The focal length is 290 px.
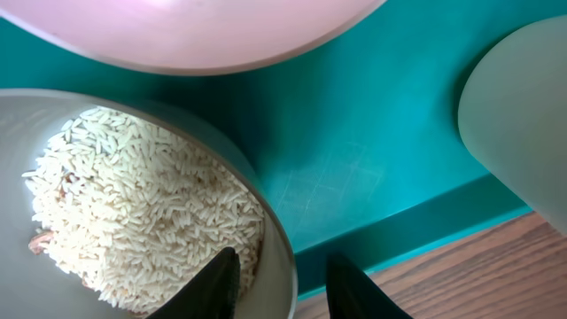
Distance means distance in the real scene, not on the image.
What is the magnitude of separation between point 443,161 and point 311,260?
0.08 meters

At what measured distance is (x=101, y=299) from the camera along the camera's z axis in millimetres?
127

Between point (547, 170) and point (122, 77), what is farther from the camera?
point (122, 77)

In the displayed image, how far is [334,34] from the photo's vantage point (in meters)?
0.06

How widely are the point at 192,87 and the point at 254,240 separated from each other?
6.7cm

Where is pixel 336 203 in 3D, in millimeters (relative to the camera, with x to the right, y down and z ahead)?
(24, 20, 134)

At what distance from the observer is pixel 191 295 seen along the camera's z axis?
0.06 m

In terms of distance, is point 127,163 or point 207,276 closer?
point 207,276

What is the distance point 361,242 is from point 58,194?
131mm

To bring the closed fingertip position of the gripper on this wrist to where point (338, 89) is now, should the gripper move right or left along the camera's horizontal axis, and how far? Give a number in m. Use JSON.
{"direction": "right", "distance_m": 0.022}

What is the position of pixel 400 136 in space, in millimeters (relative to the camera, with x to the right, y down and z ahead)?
(49, -10, 122)

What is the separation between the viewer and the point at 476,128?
0.10 m

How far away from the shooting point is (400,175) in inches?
5.08

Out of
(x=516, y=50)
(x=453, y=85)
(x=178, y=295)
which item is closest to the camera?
(x=178, y=295)

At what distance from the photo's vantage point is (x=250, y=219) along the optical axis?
4.71 inches

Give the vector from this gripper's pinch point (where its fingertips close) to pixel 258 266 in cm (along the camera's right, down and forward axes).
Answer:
(-1.0, 1.0, 2.5)

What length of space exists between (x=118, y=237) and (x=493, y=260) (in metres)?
0.19

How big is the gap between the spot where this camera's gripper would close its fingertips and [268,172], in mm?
43

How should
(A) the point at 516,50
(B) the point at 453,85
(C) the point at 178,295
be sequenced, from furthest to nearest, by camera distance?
(B) the point at 453,85 > (A) the point at 516,50 > (C) the point at 178,295

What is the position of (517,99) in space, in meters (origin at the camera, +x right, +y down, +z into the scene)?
(0.069, -0.018, 0.084)

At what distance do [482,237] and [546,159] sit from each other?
9.5cm

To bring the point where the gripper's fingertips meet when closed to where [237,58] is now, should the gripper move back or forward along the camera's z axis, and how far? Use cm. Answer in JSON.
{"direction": "back", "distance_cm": 3.2}

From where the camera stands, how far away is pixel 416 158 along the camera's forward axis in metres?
0.13

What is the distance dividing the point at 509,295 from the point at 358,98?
6.17 inches

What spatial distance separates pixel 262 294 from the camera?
0.368 feet

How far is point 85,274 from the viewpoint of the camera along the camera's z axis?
4.88 inches
